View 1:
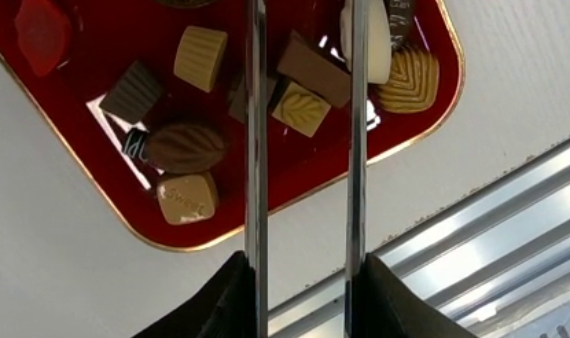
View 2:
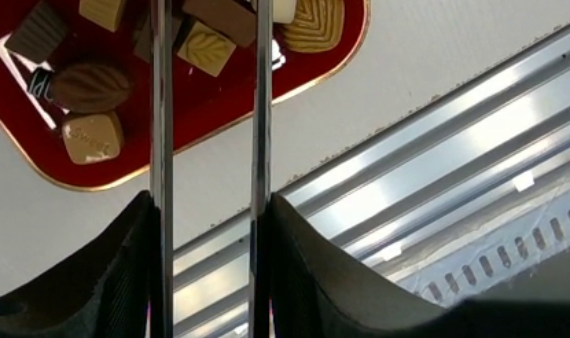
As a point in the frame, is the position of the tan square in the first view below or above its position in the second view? Below
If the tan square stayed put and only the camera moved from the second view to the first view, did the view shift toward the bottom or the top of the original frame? The top
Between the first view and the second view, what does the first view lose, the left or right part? Right
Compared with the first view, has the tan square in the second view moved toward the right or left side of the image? Left
